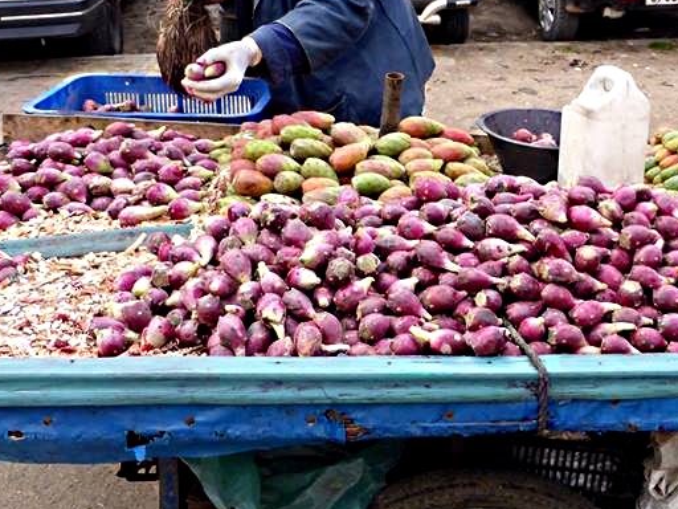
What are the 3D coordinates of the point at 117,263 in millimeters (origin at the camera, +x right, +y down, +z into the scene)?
(-574, 17, 2489)

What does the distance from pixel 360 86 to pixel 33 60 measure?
5.25 meters

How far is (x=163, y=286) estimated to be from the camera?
217cm

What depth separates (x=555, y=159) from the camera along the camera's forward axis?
2867 millimetres

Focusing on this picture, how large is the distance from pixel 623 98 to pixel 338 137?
2.88 ft

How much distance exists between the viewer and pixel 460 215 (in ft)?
7.29

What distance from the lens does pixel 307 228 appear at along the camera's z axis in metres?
2.24

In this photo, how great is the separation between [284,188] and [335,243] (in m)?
0.45

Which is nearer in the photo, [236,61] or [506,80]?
[236,61]

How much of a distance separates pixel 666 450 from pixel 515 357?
43 cm

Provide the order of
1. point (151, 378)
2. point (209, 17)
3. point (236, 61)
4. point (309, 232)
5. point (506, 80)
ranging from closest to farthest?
point (151, 378) → point (309, 232) → point (236, 61) → point (209, 17) → point (506, 80)

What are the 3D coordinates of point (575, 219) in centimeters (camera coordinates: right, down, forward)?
(57, -8, 214)

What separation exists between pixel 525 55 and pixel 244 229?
5752 mm

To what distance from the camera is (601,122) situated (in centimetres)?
249

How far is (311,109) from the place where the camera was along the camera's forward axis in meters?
3.33

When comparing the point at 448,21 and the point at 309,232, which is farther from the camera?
the point at 448,21

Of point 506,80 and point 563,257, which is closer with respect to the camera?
point 563,257

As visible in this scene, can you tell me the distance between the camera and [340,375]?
5.77 ft

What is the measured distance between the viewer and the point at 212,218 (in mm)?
2423

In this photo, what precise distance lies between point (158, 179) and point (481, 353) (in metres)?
1.44

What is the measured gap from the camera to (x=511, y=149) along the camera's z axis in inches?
115

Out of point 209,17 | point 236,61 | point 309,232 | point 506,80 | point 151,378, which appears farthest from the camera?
point 506,80

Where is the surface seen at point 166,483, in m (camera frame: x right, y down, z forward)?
(-0.39, 0.53, 2.25)
